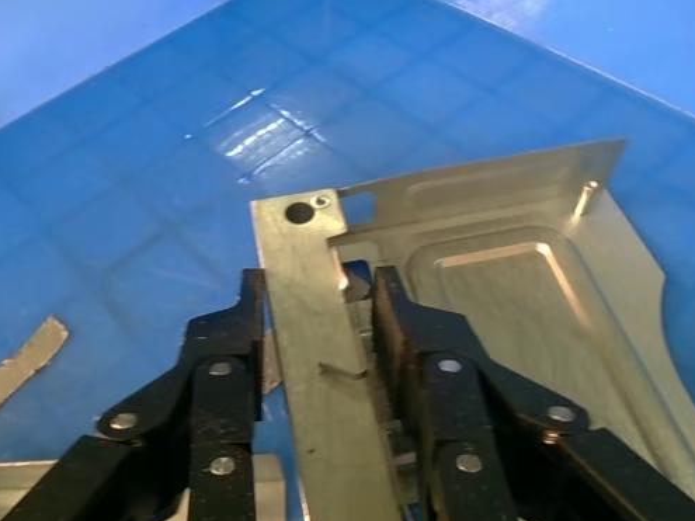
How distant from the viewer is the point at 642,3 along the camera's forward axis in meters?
0.271

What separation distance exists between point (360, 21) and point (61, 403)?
0.243 m

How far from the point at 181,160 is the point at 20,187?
7.7cm

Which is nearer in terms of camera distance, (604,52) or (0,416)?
(0,416)

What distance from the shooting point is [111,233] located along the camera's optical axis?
0.832 feet

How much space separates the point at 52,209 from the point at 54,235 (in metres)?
0.015

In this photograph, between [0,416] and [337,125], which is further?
[337,125]

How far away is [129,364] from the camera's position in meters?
0.219

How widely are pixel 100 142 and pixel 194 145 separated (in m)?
0.048

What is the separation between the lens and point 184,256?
0.810 feet

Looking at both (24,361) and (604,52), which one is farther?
(604,52)

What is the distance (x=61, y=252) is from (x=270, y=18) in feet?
0.574

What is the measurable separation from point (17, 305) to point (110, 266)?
0.040 meters

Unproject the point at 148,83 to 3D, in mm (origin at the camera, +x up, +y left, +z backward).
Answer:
(91, 103, -308)

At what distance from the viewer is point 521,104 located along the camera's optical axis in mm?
294

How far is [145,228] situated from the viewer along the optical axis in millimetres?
255

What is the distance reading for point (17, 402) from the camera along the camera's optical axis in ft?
0.689

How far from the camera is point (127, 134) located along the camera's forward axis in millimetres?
288

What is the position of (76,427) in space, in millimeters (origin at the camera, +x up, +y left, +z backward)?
(-59, 96, -205)

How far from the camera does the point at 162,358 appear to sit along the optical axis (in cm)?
22.1

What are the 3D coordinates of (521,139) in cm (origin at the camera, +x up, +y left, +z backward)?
(5.3, -7.6, -28.1)
